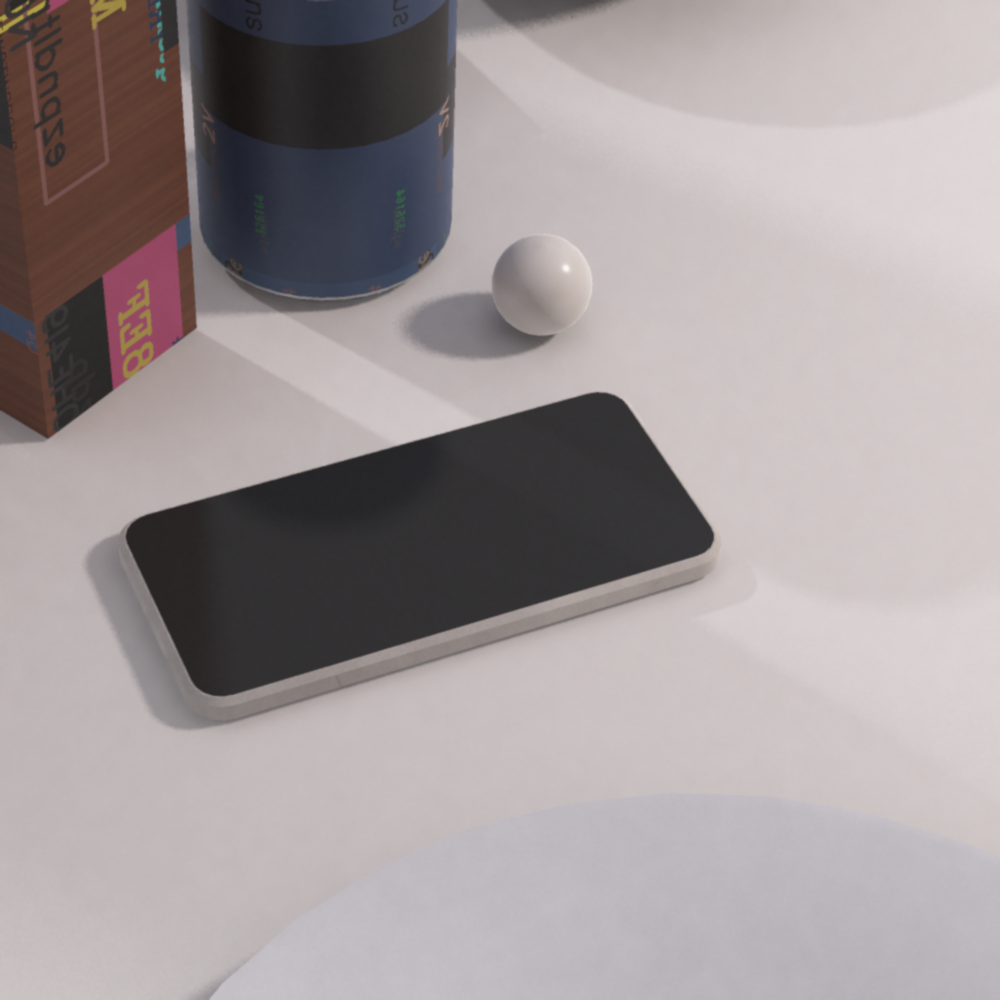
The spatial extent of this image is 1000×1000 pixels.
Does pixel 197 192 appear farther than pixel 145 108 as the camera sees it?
Yes

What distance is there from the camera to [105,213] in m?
0.691

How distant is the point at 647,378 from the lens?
743 mm

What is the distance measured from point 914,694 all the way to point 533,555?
102mm

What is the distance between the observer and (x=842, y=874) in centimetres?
60.2

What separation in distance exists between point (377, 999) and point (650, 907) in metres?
0.066

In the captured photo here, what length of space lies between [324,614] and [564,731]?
6.7 cm

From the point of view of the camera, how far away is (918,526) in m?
0.705

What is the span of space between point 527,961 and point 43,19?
9.84 inches

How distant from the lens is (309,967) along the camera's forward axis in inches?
22.71

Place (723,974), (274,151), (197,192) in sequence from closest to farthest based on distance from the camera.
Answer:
(723,974)
(274,151)
(197,192)

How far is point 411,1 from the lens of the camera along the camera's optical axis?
69.7cm

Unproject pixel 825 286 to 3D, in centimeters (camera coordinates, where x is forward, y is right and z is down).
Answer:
(77.4, 9.5, -6.2)

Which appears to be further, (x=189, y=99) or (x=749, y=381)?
(x=189, y=99)

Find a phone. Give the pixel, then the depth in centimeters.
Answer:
(413, 553), 68.0 centimeters

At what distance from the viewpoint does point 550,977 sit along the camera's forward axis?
587 mm

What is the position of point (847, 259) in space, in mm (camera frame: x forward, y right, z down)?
(783, 102, -71)

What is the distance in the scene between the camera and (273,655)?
2.145ft
